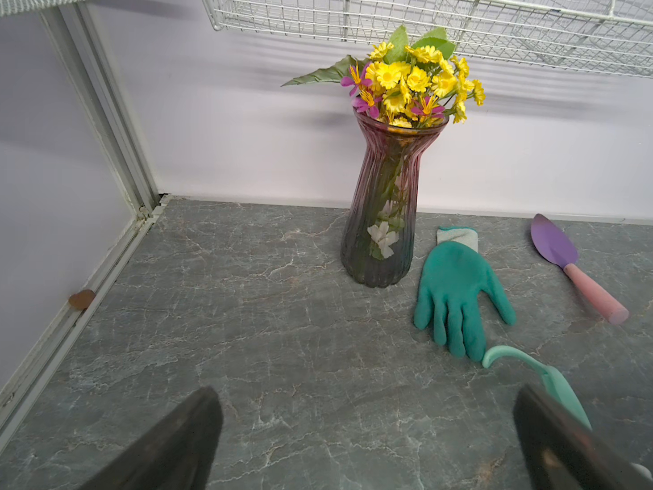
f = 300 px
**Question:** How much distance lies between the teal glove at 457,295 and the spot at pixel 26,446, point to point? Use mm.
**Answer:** 442 mm

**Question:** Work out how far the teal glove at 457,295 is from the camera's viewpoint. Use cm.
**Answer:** 37.9 cm

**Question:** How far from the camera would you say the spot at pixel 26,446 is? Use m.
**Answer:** 0.290 m

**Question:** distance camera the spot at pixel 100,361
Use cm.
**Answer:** 33.9 cm

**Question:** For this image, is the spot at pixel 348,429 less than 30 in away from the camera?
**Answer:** yes

